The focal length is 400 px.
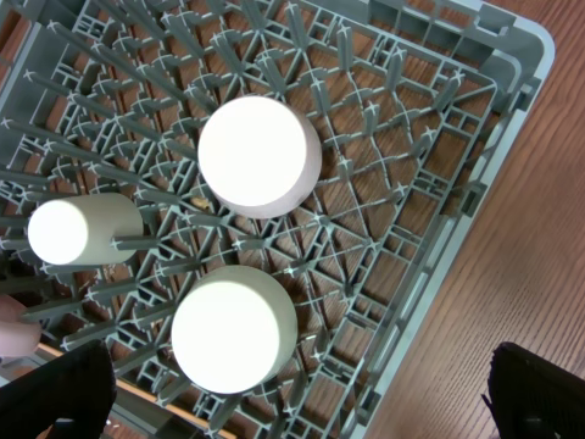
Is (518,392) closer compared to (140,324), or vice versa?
(518,392)

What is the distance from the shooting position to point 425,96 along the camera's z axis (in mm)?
412

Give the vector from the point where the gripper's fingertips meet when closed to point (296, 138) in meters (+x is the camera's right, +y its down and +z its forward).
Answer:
(0.002, -0.105, 0.248)

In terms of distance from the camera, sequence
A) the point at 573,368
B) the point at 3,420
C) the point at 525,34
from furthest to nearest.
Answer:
the point at 573,368 → the point at 525,34 → the point at 3,420

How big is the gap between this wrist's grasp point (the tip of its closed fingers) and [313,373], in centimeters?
34.4

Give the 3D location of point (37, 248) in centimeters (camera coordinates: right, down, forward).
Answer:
(-22.4, 2.5, 34.9)

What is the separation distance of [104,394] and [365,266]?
0.34 meters

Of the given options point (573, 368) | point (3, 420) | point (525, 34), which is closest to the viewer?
point (3, 420)

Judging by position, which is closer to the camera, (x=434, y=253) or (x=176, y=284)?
(x=434, y=253)

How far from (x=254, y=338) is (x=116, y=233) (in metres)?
0.17

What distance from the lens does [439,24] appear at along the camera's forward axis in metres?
0.36

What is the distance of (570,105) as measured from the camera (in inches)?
15.61

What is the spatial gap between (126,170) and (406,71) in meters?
0.32

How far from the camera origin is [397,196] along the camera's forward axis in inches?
16.09

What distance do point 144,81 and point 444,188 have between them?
0.35 m

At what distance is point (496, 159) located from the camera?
311 mm

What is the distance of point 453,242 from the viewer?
0.32 metres

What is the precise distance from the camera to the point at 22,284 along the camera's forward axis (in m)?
0.43

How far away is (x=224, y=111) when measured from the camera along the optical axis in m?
0.35

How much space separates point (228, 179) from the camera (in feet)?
1.16

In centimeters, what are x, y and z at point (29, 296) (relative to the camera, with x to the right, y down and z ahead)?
(-30.5, 9.0, 46.2)

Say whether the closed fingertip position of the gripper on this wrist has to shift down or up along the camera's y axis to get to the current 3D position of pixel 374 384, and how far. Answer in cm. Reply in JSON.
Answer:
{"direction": "down", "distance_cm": 10.2}

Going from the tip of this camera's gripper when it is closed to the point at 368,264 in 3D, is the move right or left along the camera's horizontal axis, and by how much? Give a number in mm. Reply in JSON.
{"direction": "right", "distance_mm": 78}

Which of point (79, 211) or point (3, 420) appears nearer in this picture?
point (3, 420)

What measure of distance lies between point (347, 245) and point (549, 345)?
228 millimetres

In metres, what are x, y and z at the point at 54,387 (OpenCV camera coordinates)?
(-0.045, 0.031, 0.074)

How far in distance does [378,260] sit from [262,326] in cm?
14.5
